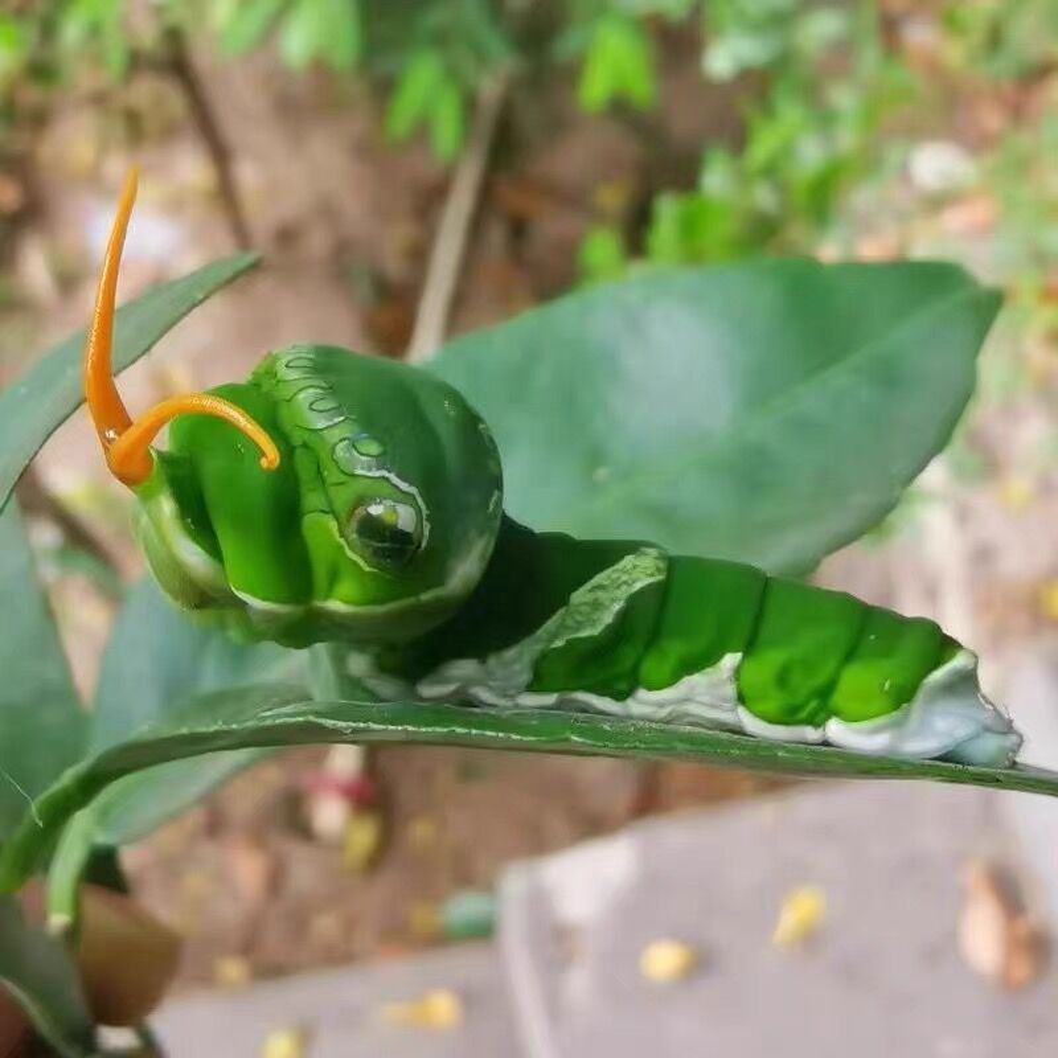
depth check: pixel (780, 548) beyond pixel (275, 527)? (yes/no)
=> yes
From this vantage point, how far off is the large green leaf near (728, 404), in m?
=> about 0.116 meters
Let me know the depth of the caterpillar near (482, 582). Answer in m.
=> about 0.100 meters
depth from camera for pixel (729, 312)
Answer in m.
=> about 0.117 meters
